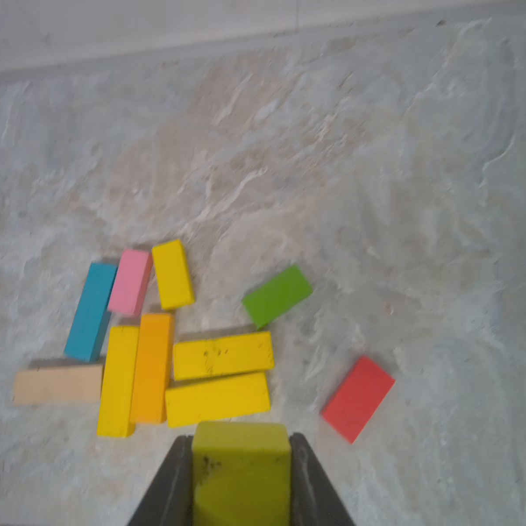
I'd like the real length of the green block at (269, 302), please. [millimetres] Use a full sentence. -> The longest measurement of the green block at (269, 302) is around 61 millimetres.
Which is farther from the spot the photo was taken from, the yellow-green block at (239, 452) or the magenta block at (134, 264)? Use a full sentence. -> Measured from the camera, the farther of the yellow-green block at (239, 452) and the magenta block at (134, 264) is the magenta block.
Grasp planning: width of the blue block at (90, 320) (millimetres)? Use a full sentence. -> The blue block at (90, 320) measures 34 millimetres across.
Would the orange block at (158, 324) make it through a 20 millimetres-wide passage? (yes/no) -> no
